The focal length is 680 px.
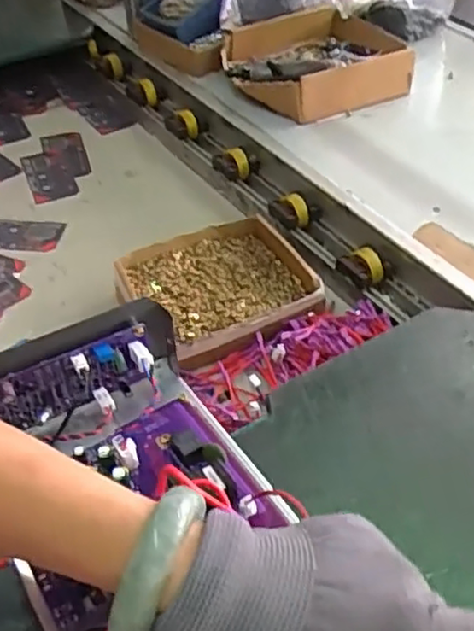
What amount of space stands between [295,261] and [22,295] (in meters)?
0.37

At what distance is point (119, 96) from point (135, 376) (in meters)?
0.99

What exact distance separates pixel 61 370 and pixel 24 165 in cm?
85.6

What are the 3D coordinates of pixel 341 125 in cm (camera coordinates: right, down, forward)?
(16.1, -29.3, 107.6)

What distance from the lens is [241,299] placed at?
0.85 m

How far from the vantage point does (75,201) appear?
1.09 m

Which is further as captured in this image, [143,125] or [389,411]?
[143,125]

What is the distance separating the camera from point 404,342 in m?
0.69

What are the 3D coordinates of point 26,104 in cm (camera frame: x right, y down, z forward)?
(-39.8, -39.8, 133.9)

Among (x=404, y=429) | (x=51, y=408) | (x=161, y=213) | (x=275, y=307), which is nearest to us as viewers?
(x=51, y=408)

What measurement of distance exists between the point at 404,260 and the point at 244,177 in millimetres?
335

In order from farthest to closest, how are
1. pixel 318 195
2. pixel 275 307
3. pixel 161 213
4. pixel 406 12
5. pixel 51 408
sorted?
pixel 406 12 → pixel 161 213 → pixel 318 195 → pixel 275 307 → pixel 51 408

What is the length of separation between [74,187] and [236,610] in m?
0.97

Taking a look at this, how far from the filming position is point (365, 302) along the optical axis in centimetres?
79.9

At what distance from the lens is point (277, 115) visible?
3.583 feet

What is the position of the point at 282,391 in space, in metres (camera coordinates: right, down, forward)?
(0.044, 0.074, 0.660)

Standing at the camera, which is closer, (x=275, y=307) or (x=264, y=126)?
(x=275, y=307)

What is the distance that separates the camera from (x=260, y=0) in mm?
1193

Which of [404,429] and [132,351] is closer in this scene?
[132,351]

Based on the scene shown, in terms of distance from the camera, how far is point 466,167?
1575 mm

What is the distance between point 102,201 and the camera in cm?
109.9

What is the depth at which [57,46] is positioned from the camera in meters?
1.35

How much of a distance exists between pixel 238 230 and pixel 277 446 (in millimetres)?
401
